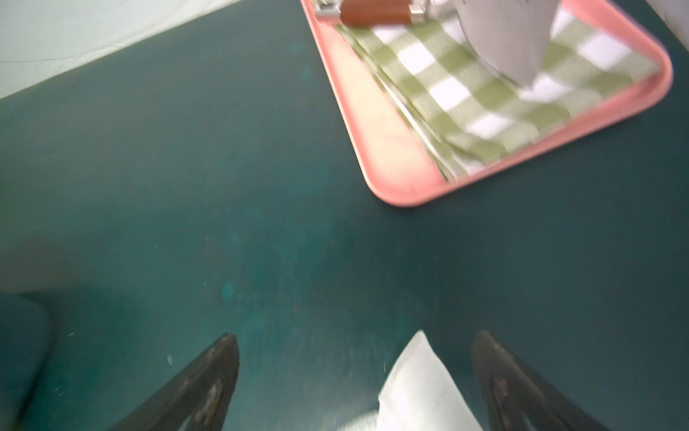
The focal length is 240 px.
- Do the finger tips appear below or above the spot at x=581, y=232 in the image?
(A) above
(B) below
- B
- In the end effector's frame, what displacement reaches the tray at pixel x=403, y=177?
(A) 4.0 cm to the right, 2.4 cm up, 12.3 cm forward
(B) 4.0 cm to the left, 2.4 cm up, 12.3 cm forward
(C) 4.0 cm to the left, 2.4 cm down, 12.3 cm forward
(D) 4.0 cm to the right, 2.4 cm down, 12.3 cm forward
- A
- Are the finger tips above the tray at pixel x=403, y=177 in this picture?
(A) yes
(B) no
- B
